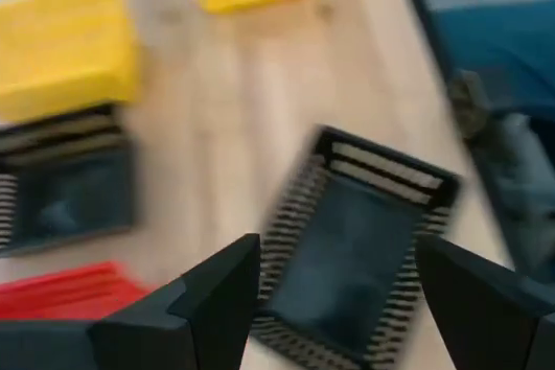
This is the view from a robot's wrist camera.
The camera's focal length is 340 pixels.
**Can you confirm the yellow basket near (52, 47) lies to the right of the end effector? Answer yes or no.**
no

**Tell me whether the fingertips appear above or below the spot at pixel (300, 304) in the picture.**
above

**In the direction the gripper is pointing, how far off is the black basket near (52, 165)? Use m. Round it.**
roughly 0.21 meters

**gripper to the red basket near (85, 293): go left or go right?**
left

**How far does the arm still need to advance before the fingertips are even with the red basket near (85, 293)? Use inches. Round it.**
roughly 5 inches

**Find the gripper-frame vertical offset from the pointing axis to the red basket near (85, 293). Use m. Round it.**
0.11 meters down

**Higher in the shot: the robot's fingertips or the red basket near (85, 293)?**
the robot's fingertips

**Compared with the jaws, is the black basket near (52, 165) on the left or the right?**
left

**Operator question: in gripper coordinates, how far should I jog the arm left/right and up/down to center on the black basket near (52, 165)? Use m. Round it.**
0.25 meters left and 0.03 meters down

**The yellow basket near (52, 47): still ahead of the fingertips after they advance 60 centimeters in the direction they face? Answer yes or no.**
no

